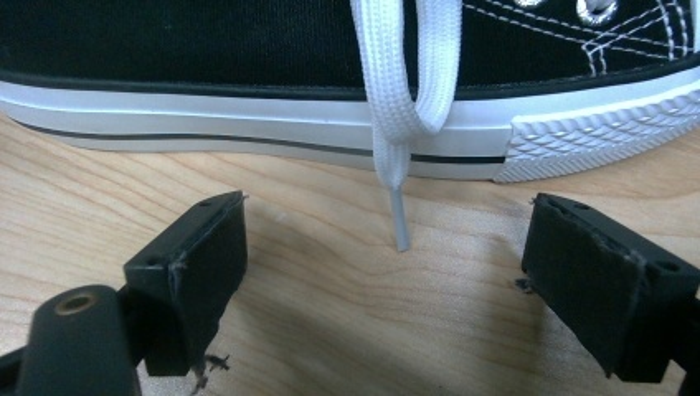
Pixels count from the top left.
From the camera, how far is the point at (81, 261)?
about 10.4 centimeters

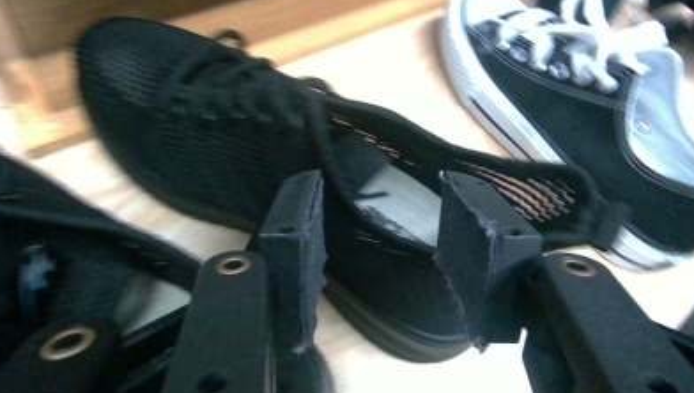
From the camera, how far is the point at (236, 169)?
about 19.3 centimeters

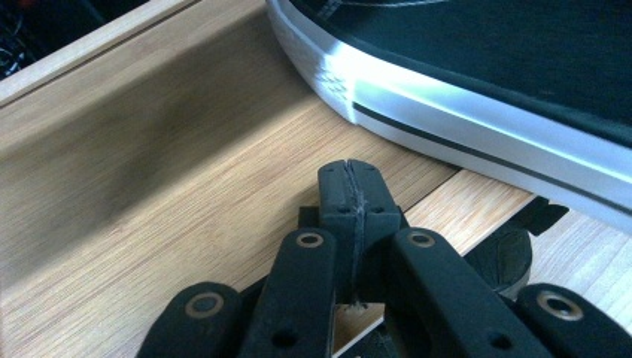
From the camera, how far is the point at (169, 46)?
about 18.1 centimeters

